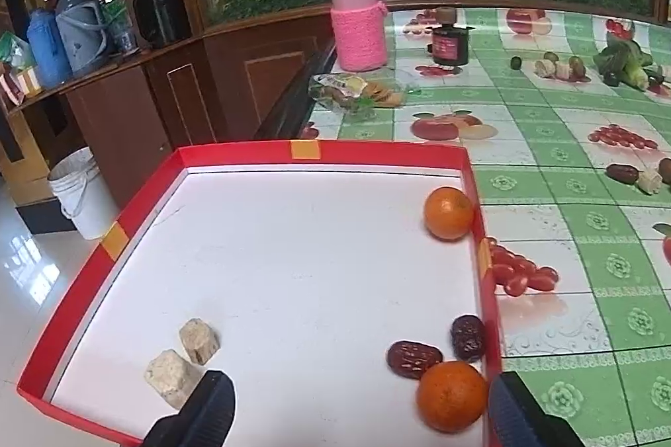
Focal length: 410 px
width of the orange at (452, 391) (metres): 0.032
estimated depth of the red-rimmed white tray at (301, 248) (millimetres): 274
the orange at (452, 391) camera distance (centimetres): 16.8
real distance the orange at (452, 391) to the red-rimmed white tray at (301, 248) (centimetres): 14.8
